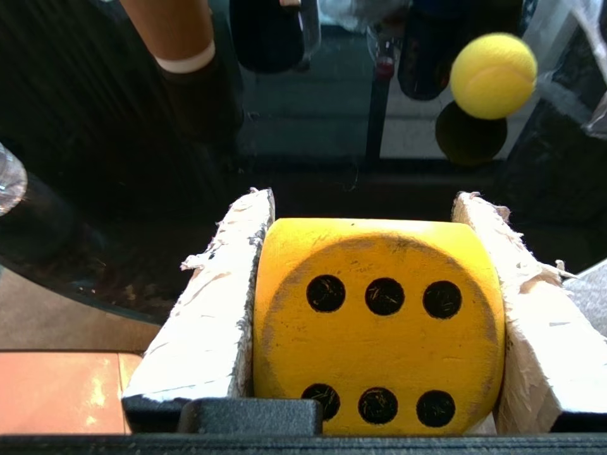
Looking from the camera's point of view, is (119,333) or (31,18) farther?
(119,333)

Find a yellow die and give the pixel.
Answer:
(376, 316)

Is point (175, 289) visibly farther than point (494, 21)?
No

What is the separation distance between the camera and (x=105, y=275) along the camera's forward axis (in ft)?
0.980

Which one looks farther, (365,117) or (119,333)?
(119,333)

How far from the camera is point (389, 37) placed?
16.08 inches

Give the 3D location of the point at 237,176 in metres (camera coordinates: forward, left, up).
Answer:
(0.335, 0.054, 0.041)

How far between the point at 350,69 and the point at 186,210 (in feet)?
0.675

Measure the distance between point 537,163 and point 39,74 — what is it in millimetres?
465

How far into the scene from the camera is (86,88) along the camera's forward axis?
394 mm

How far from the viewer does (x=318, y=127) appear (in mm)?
357

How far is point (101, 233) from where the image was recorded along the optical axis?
1.040ft

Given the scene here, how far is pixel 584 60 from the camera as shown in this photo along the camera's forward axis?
0.376 m

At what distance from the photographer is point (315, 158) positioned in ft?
1.116

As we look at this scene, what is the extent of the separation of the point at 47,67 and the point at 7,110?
0.059 m

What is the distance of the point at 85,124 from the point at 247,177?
16.1cm

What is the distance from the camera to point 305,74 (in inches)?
15.29

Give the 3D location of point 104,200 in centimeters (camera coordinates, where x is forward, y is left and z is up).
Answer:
(33.2, 15.8, 2.1)
